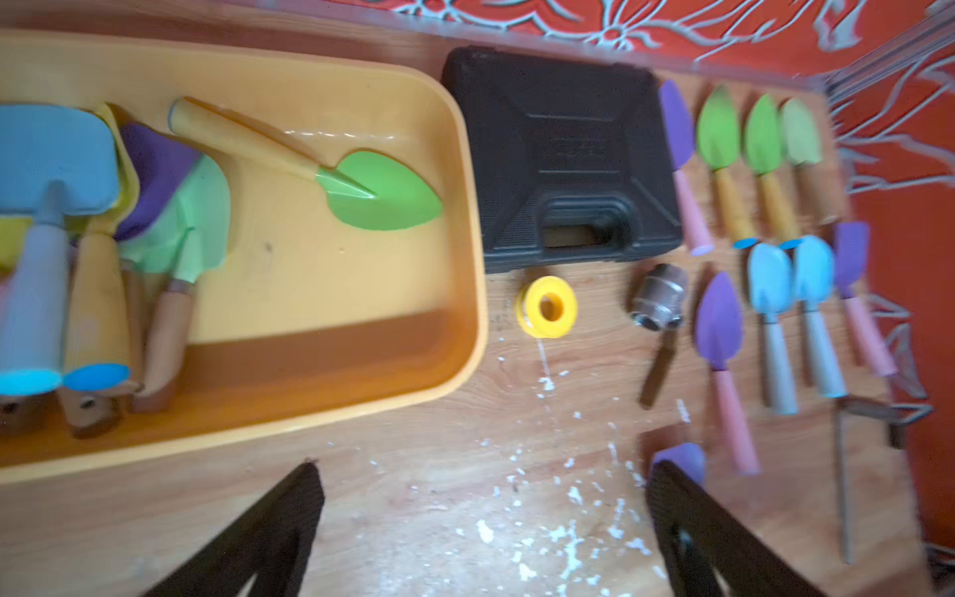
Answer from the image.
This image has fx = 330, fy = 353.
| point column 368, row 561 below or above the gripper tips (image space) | Below. |
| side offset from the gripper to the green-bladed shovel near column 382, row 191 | 3.7in left. |
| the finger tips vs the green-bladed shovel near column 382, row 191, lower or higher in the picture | Lower. |
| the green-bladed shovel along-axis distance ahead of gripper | 10.1in. |
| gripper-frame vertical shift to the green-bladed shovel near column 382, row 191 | 0.9in up. |
